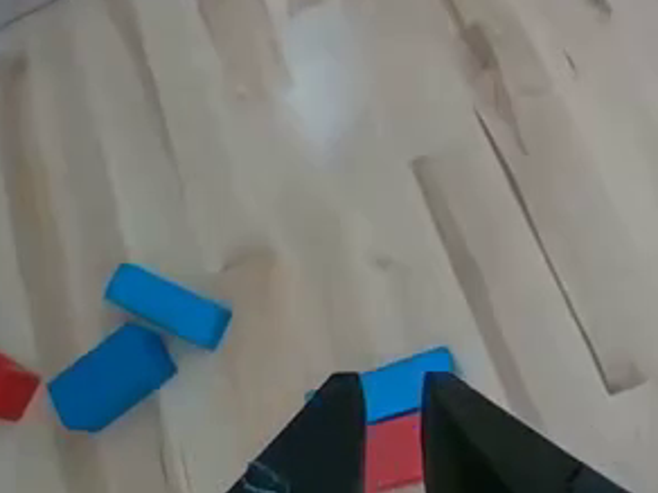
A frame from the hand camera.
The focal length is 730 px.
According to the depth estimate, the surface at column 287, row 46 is 18.1in from the camera.
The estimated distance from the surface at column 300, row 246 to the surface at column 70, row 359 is 6.2in.
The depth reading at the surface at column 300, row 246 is 16.2in.
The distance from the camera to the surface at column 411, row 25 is 17.1in.
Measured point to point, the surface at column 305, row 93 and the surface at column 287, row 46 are 1.5in apart.
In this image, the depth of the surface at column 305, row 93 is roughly 17.5in.
